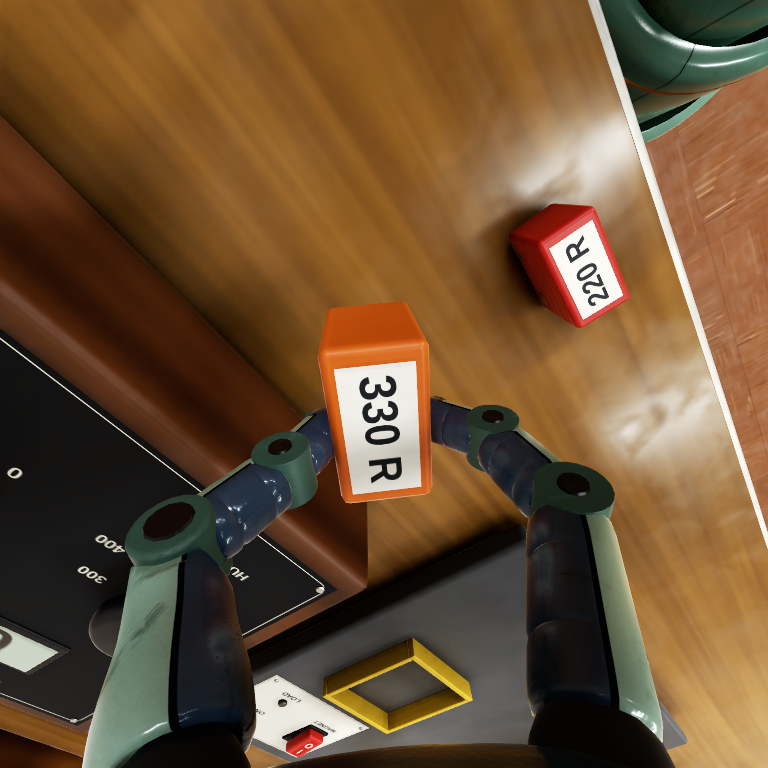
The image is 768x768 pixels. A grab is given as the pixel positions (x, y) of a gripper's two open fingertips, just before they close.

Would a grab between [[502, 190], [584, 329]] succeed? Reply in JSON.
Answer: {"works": true}

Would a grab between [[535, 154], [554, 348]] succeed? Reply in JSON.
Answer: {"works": true}

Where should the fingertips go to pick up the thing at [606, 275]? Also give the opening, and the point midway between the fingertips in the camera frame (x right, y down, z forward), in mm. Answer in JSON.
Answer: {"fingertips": [[507, 292], [605, 227]], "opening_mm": 45, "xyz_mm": [72, -52, 157]}

